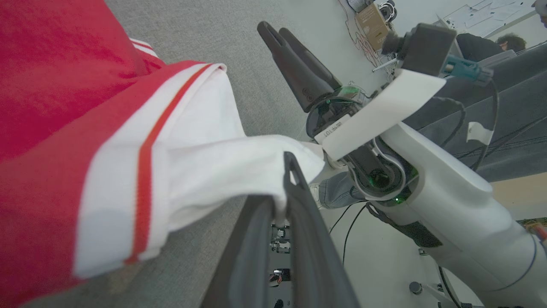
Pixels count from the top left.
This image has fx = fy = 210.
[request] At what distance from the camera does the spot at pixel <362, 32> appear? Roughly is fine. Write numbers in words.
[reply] Seven feet.
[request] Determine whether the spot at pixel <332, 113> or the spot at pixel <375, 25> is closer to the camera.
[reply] The spot at pixel <332, 113>.
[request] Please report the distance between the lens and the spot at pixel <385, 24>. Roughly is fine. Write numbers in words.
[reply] Seven feet.
